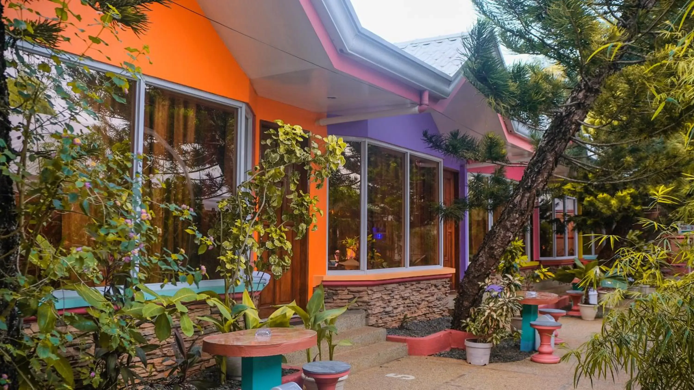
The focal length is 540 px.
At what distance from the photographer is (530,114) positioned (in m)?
7.25

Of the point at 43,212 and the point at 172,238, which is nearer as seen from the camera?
the point at 43,212

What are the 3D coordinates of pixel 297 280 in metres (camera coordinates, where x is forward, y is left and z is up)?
(7.12, 0.65, -1.12)

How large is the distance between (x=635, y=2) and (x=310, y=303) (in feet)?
16.0

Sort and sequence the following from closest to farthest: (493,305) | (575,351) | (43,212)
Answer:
(43,212), (575,351), (493,305)

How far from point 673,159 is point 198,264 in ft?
21.1

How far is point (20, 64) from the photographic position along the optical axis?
135 inches

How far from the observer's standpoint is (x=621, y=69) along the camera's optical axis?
6.52 meters

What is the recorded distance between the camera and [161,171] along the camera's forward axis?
496 cm

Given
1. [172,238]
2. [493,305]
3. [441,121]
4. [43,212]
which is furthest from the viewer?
[441,121]

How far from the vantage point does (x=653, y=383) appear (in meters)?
3.01

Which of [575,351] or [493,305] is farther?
[493,305]

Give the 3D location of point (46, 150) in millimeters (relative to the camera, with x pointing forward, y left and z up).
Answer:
(3371, 1879, 280)

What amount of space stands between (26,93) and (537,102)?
5903 mm

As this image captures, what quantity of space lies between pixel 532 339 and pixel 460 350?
934mm

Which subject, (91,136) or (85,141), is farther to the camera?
(91,136)

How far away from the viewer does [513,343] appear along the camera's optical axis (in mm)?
7305

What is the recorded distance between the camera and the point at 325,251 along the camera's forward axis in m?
7.34

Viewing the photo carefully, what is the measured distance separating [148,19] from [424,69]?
3.49m

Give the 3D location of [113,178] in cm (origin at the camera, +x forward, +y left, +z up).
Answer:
(345, 150, 11)

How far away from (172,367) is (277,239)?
1.45 meters

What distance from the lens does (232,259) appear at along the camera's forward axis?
16.3 ft

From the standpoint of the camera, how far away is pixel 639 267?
3580 millimetres
